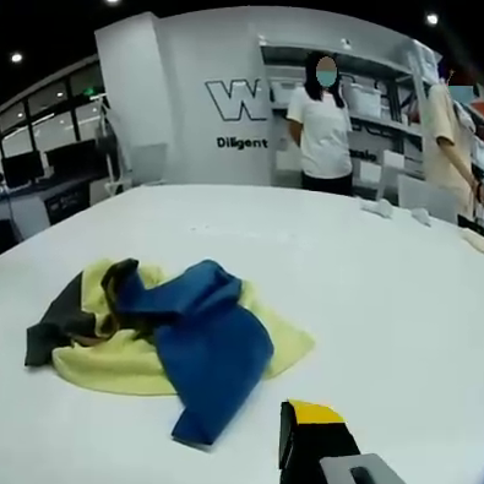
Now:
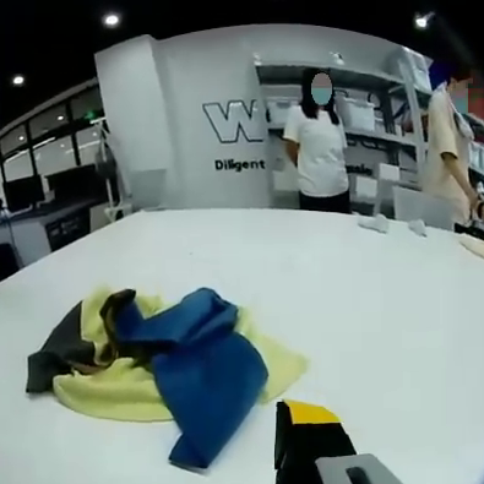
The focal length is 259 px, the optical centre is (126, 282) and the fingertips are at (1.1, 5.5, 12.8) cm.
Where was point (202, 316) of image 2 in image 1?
[206, 288]
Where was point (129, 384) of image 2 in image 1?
[130, 356]
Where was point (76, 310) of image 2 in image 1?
[76, 281]
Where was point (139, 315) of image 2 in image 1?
[141, 286]
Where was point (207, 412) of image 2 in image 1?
[211, 387]
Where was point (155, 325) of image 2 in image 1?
[157, 297]
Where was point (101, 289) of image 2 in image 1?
[101, 261]
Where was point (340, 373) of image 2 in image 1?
[344, 352]
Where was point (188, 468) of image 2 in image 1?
[191, 445]
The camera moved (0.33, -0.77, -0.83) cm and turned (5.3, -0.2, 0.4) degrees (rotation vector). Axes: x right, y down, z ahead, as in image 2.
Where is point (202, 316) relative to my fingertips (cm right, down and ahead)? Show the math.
In image 1: (206, 288)
Lens distortion: small
Without the rotation = (206, 288) rotated by (-5.3, 0.2, -0.4) degrees = (208, 312)
Shift in x = 208 − 202 = 6 px, too small to triangulate
Estimated depth ≈ 29.8 cm
Right of the camera ≈ 9.0 cm
Down from the camera ≈ 4.1 cm
From the fingertips = (right, down, depth) − fingertips = (9.0, 4.1, 29.8) − (1.1, 5.5, 12.8) = (7.9, -1.4, 17.0) cm
Between the fingers? no
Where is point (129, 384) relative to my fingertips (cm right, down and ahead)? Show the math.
In image 1: (130, 356)
Lens distortion: small
Without the rotation = (130, 356) rotated by (-5.3, 0.2, -0.4) degrees = (132, 383)
Shift in x = 132 − 129 = 3 px, too small to triangulate
Estimated depth ≈ 25.5 cm
Right of the camera ≈ 0.2 cm
Down from the camera ≈ 10.5 cm
From the fingertips = (right, down, depth) − fingertips = (0.2, 10.5, 25.5) − (1.1, 5.5, 12.8) = (-0.9, 5.0, 12.7) cm
Between the fingers? no
